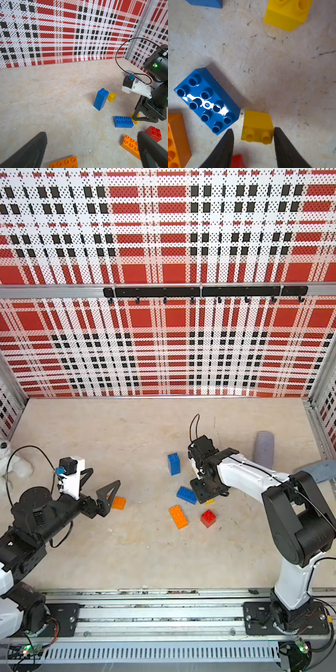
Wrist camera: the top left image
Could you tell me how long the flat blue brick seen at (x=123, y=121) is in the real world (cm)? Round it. About 7 cm.
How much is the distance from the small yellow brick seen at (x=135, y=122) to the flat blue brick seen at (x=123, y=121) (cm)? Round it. About 6 cm.
